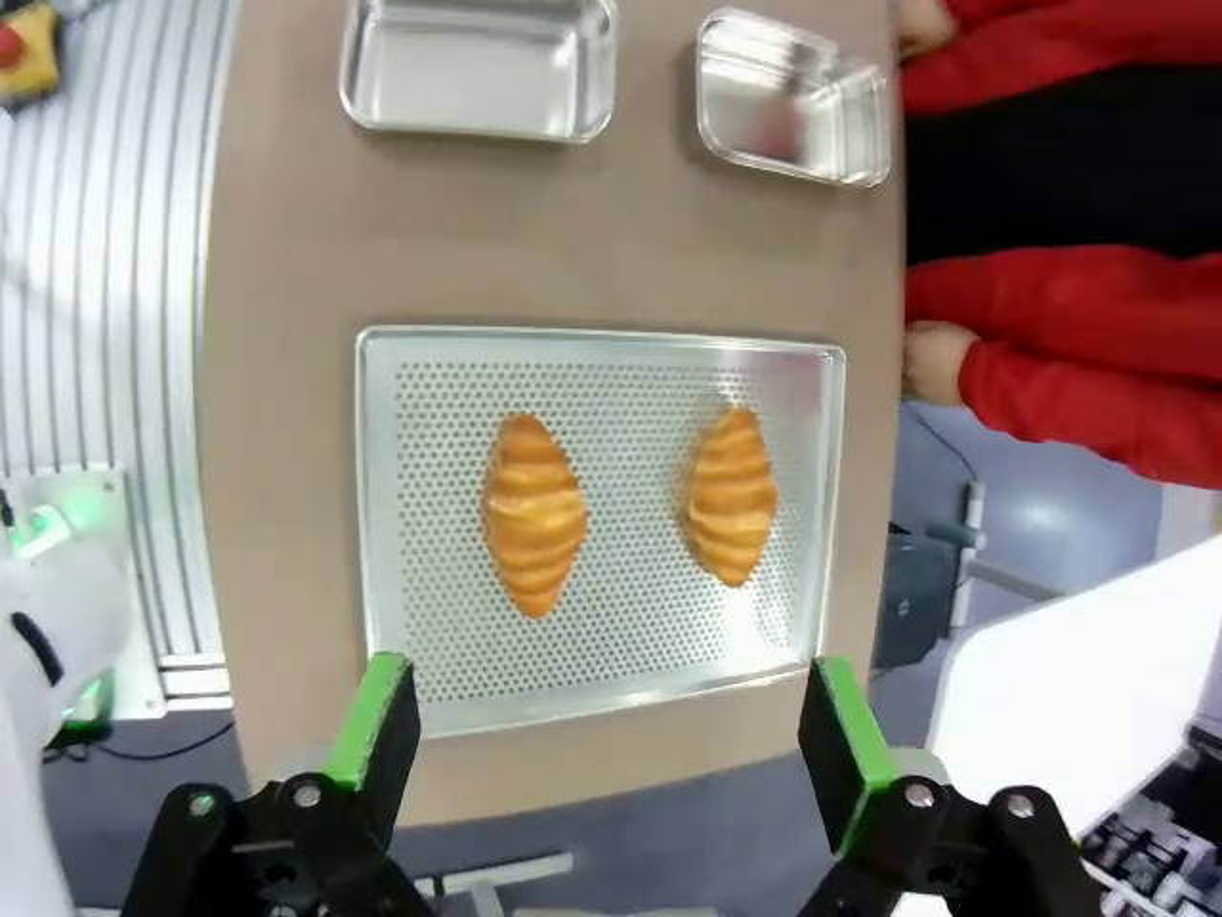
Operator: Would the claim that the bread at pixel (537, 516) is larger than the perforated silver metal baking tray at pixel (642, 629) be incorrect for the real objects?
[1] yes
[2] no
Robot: [1] yes
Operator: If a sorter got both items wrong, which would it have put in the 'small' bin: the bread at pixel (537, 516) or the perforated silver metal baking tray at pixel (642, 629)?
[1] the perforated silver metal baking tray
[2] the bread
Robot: [1] the perforated silver metal baking tray
